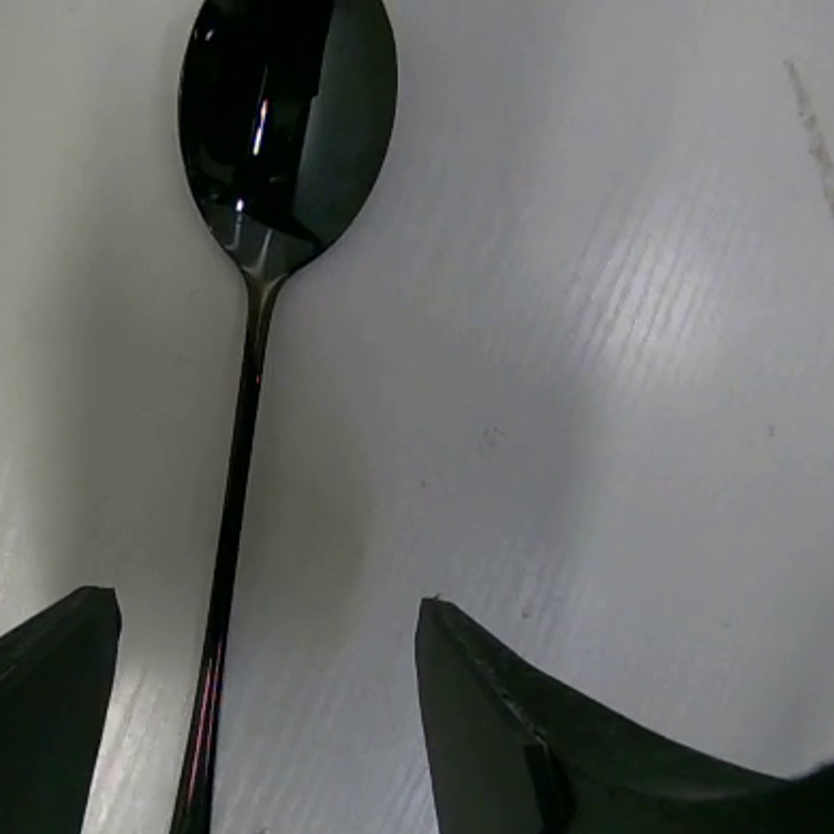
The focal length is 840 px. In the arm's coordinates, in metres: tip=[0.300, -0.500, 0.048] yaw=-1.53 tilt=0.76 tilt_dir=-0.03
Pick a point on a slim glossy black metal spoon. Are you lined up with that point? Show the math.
Slim glossy black metal spoon: at (287, 80)
Going straight down, the gripper lands at: (259, 584)
Offset right in the image ≈ 0.005 m
Offset up in the image ≈ 0.092 m
Image right, in the arm's axes = (cos(yaw), sin(yaw)) = (cos(-1.53), sin(-1.53)) = (0.041, -0.999)
Image up, in the arm's axes = (-sin(yaw), cos(yaw)) = (0.999, 0.041)
Move = offset right × image right + offset up × image up = 0.005 × (0.041, -0.999) + 0.092 × (0.999, 0.041) = (0.092, -0.001) m
Goal = tip + move = (0.300, -0.500) + (0.092, -0.001) = (0.392, -0.501) m
Length of the move = √(0.092² + (-0.001)²) = 0.092 m
Lined up (within 0.02 m)? 0.092 ≥ 0.02, so no
